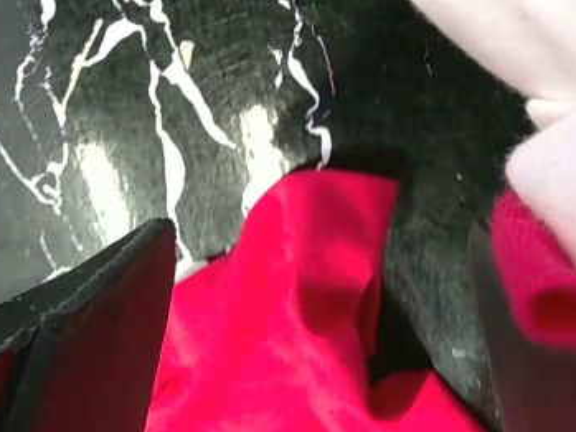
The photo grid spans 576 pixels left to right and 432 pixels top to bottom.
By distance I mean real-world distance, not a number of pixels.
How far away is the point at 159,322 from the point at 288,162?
0.062 metres

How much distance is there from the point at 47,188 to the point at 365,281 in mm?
109

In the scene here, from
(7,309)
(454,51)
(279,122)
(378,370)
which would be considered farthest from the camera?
(378,370)

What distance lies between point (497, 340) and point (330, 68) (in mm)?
79

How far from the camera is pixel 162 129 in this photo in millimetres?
189

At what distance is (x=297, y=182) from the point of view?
0.580 feet

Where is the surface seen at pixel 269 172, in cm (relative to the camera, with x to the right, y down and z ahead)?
(-0.5, -1.3, 18.4)

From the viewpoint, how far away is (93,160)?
0.201 m

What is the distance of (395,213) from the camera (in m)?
0.177

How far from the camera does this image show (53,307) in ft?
0.322

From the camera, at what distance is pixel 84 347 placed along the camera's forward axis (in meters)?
0.100

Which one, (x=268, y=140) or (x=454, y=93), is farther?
(x=268, y=140)

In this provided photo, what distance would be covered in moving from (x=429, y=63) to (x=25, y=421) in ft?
0.388

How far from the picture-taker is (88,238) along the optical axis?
214 millimetres

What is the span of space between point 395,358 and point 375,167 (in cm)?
6.1

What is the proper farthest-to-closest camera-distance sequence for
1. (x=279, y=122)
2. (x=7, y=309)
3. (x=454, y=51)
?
(x=279, y=122)
(x=454, y=51)
(x=7, y=309)

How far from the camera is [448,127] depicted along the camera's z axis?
162 millimetres

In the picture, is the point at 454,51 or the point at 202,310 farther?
the point at 202,310

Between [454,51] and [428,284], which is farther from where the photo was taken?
[428,284]

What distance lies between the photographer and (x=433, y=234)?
0.176 metres

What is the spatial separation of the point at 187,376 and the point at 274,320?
35mm

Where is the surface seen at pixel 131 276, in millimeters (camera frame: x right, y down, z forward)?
(-28, 11, 120)

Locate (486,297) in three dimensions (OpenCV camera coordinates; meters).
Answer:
(0.042, 0.017, 0.138)
